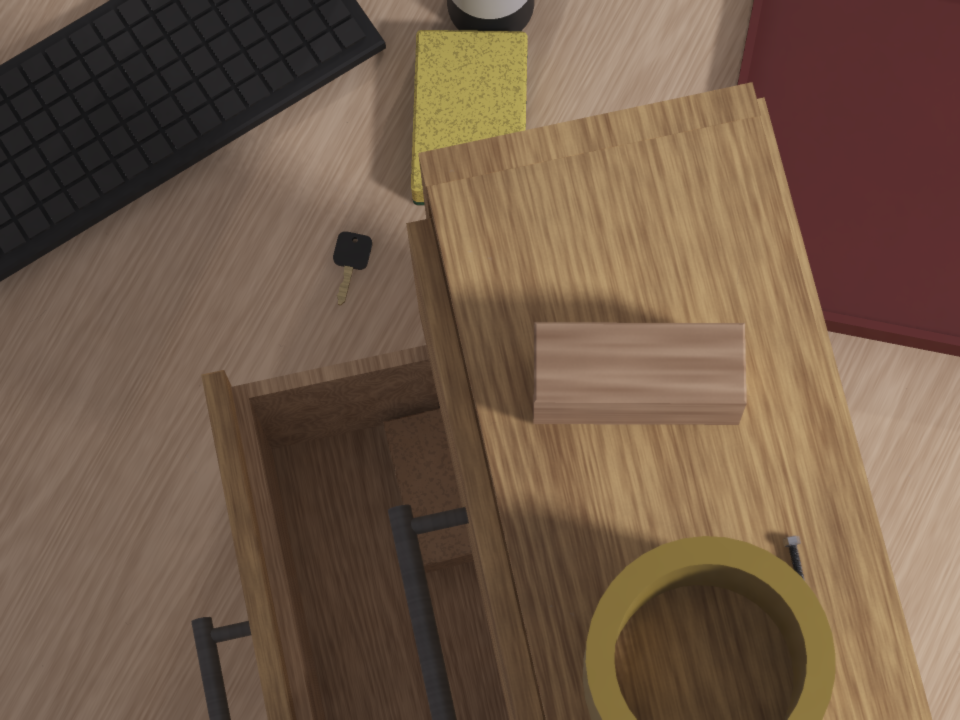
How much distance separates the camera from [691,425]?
1.001m

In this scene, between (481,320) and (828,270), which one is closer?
(481,320)

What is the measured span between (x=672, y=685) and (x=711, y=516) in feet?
0.241

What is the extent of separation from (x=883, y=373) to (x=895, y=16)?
0.826ft

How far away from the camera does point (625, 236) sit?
102.4 cm

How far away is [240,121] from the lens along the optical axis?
5.162 ft

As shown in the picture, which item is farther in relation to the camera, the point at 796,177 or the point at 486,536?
the point at 796,177

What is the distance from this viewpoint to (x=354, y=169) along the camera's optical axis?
1.578 meters

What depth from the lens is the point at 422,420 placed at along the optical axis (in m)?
1.315

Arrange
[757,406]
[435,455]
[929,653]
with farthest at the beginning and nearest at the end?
[929,653]
[435,455]
[757,406]

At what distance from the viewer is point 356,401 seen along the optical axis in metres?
1.278

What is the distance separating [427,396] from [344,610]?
5.08 inches

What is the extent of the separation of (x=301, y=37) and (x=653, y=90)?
241 mm

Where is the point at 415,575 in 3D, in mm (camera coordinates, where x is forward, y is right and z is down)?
(1071, -29, 98)

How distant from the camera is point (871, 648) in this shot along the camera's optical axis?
974mm

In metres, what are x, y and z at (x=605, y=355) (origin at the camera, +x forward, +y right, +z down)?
(0.970, 0.052, -0.002)

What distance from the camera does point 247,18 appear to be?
1593 mm
